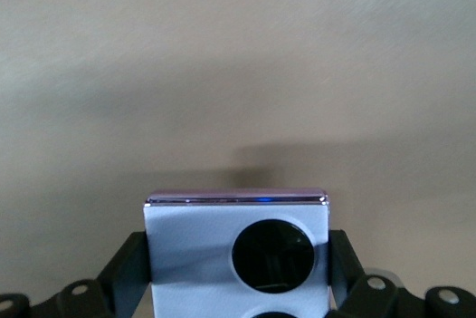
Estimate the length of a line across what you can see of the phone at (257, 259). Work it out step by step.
Real size: about 6.9 cm
Endpoints: (150, 259), (327, 259)
Apparent size = 327 - 150 = 177 px
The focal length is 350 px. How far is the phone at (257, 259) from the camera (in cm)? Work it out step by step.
Depth = focal length * real size / apparent size = 350 * 6.9 / 177 = 13.6 cm
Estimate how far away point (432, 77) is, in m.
0.187
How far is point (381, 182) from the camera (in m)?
0.201
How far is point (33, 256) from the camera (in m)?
0.215
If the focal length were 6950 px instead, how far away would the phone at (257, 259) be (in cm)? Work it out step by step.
Depth = focal length * real size / apparent size = 6950 * 6.9 / 177 = 270.9 cm
